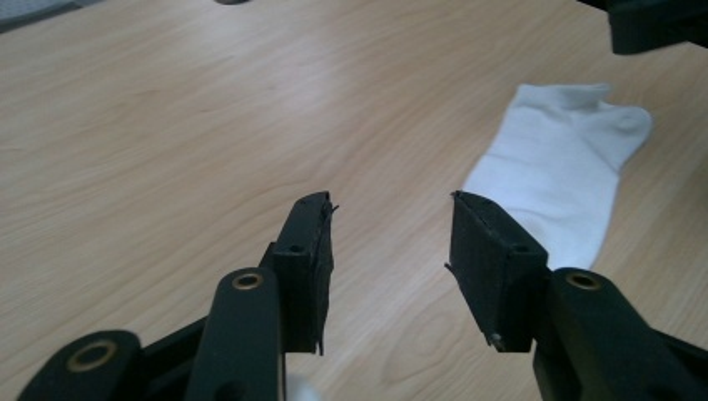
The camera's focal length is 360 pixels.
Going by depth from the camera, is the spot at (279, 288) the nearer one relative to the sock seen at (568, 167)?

Yes.

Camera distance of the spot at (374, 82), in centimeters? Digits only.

29.3

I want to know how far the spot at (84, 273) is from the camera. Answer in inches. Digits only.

7.9

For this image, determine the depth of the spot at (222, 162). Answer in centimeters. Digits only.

24.5

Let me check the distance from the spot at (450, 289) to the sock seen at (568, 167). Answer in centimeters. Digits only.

11.9

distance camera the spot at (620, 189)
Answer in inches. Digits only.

8.9

